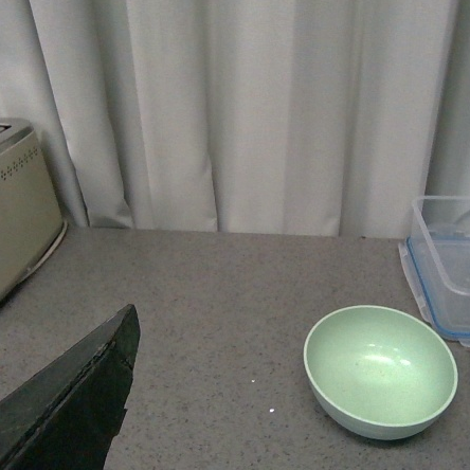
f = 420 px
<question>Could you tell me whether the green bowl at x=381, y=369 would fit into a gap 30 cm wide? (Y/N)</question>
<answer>Y</answer>
